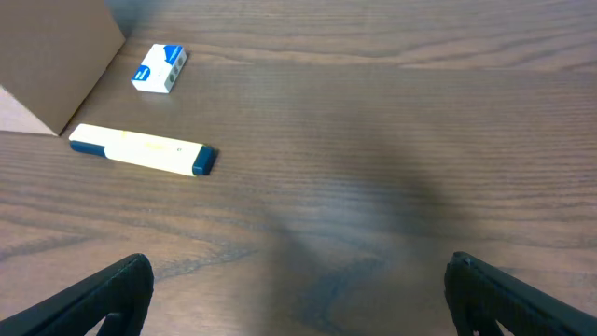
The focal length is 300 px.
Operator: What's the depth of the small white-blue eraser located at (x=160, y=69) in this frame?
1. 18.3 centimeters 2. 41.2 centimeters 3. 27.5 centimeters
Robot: 3
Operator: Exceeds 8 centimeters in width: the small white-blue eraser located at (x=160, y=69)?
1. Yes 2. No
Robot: 2
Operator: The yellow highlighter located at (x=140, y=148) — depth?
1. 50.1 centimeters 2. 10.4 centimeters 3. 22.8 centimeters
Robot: 3
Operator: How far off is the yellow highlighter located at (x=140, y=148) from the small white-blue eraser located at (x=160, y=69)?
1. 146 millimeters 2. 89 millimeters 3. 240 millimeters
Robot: 2
